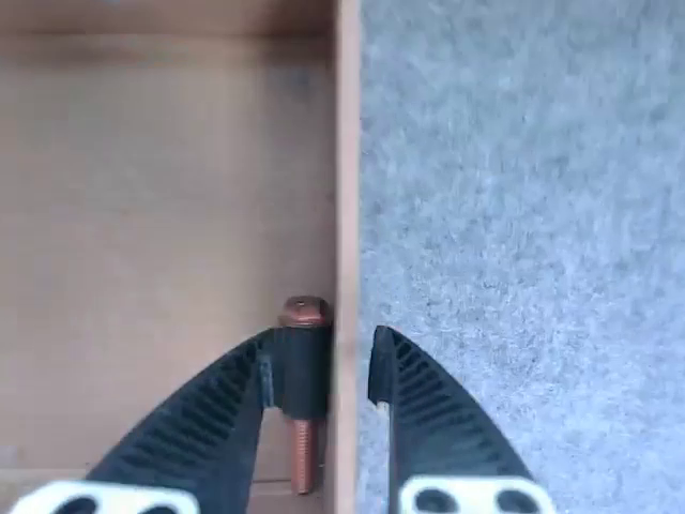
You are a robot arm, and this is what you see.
Pixel column 96, row 215 sits 19.9cm from the camera.
The Euclidean distance from pixel column 96, row 215 to pixel column 514, row 107 measures 17.7cm.
In this image, the depth of pixel column 429, row 236 is roughly 19.7cm.
Pixel column 627, row 76 and pixel column 429, row 236 are 10.2cm apart.
Pixel column 530, row 94 sits 19.7cm from the camera.
In this image, the depth of pixel column 514, row 107 is roughly 19.7cm.
Along the camera's viewing axis, pixel column 627, row 76 is 19.6cm out.
Measured from the camera, pixel column 565, row 431 is 19.0cm away.
